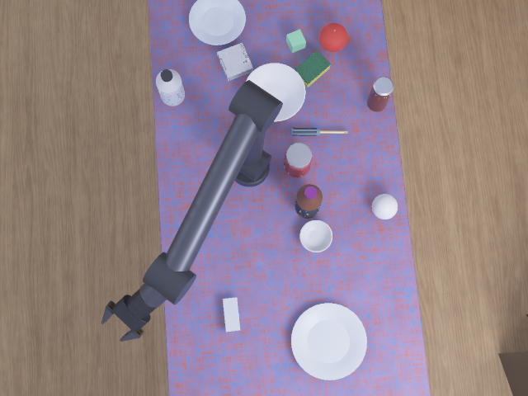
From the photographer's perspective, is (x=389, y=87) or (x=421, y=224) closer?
(x=389, y=87)

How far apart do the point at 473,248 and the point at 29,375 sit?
5.267ft

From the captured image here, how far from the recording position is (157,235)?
8.983ft

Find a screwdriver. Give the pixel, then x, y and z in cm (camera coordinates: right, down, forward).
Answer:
[313,132], at (13.1, -17.5, 206.2)

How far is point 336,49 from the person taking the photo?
2090 mm

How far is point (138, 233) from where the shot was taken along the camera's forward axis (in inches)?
107.85

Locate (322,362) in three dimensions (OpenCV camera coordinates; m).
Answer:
(0.149, 0.416, 1.947)

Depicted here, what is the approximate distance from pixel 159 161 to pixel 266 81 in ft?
1.193

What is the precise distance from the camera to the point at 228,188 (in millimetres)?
1668

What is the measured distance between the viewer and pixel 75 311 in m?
2.679

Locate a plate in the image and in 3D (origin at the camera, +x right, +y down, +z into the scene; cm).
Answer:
[328, 341], at (16.5, 36.6, 195.8)

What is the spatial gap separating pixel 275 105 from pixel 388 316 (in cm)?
67.2

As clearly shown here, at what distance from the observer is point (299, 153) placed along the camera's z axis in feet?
6.447

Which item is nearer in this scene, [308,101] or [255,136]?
[255,136]

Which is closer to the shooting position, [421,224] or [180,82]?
[180,82]

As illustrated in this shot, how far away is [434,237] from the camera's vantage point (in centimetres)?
273.7

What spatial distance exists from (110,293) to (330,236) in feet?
3.335

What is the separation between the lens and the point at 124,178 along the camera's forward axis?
2784 mm

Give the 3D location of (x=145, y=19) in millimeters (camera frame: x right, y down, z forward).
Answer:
(-449, -677, 2921)
